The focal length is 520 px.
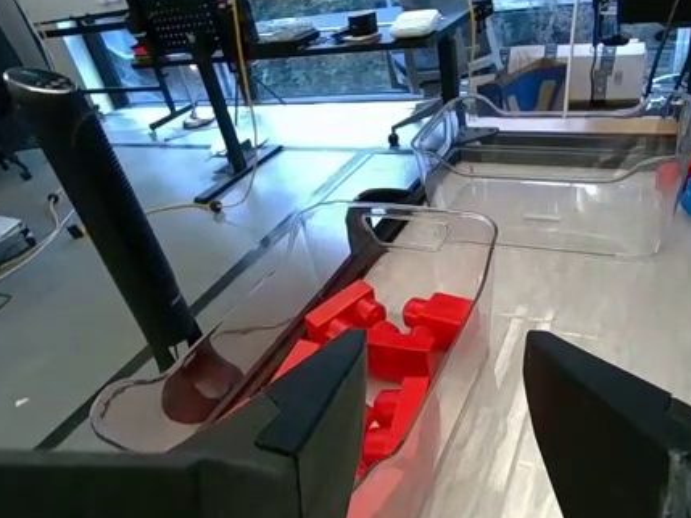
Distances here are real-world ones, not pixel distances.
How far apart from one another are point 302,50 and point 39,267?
1.72 metres

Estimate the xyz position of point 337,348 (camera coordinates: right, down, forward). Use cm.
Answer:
(-0.1, 1.6, 9.5)

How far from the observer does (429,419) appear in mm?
332

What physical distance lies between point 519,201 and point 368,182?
7.176ft

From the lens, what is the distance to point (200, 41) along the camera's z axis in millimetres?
2117

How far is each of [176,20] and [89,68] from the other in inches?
86.19

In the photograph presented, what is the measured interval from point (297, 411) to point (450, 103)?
689 millimetres

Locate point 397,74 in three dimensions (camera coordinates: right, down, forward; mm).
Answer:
(309, -1089, 3078)

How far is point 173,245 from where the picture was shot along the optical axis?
2.56m

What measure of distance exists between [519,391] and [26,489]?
1.225ft

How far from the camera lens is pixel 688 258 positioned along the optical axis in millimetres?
451

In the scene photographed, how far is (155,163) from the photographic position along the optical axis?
3556 millimetres

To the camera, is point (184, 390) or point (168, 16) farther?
point (168, 16)

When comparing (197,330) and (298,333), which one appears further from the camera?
(197,330)

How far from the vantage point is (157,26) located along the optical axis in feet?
7.10

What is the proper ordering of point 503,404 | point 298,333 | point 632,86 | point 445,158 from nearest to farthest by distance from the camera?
point 503,404 → point 298,333 → point 445,158 → point 632,86

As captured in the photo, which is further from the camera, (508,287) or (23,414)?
(23,414)

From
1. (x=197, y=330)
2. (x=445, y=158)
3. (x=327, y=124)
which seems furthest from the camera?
(x=327, y=124)

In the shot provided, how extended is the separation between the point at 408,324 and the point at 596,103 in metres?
2.71

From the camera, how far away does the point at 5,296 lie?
2.49 metres

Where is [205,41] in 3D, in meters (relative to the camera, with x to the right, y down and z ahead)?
(-0.550, -0.862, 2.107)

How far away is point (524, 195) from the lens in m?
0.55

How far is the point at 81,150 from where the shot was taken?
1170 mm
